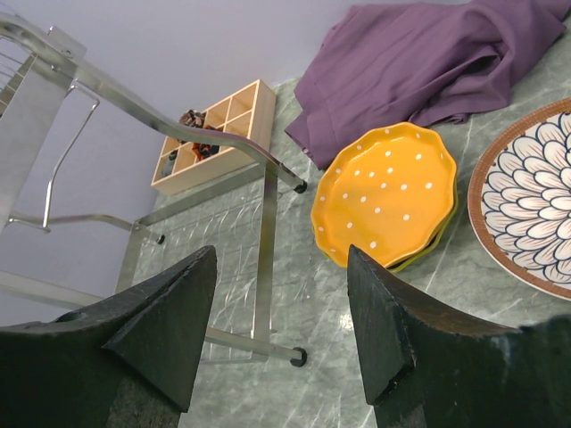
Query: Assuming grippers parked at each side edge of the image and the closer one picks things up, will the right gripper pick up the orange dotted plate @ x=385, y=195?
Result: yes
Query: If this photo were printed and then turned round through a half circle, which side would the orange dotted plate @ x=385, y=195 be on, right or left?
Result: left
